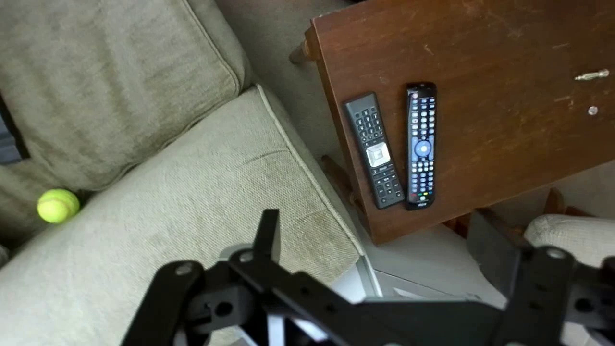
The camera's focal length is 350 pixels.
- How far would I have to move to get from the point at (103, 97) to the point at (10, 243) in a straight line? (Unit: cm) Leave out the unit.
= 34.7
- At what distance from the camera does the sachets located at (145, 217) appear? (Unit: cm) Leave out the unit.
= Not in frame
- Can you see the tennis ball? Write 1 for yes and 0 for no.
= 1
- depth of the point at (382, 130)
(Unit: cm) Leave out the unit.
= 54.8
